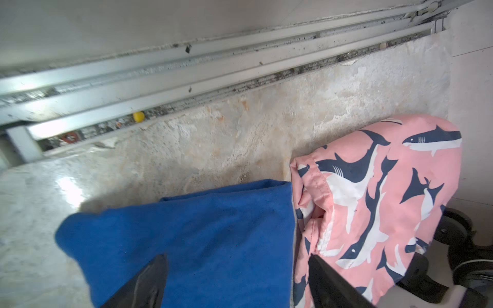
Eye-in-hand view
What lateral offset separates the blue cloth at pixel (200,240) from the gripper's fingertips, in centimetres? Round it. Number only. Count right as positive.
-3

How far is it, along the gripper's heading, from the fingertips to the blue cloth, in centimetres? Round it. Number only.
3

